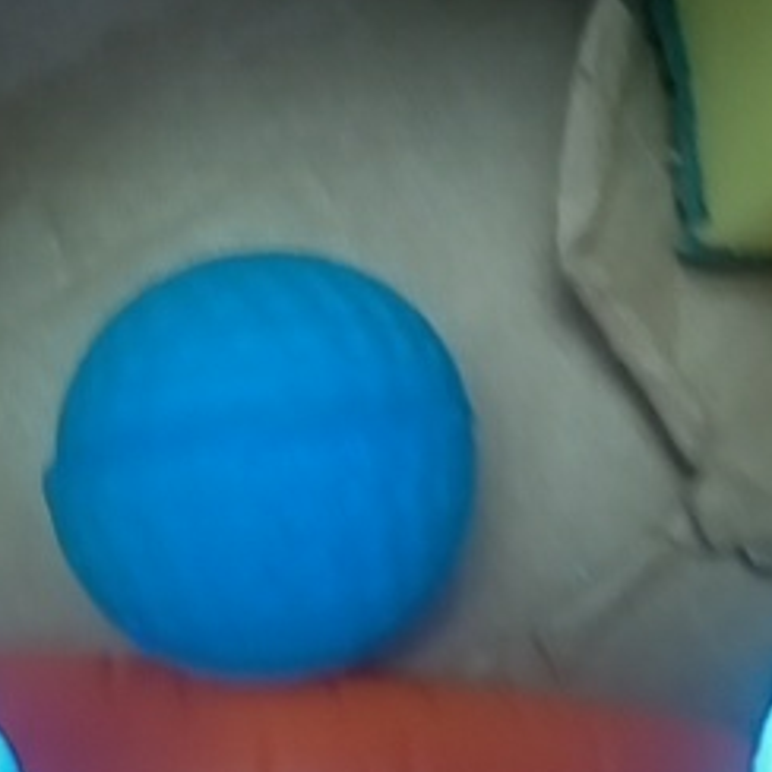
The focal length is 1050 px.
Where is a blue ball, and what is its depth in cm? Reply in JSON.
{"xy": [257, 485], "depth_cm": 8.6}
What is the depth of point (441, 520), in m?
0.091
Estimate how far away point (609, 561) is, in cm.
11.9
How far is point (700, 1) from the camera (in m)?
0.104
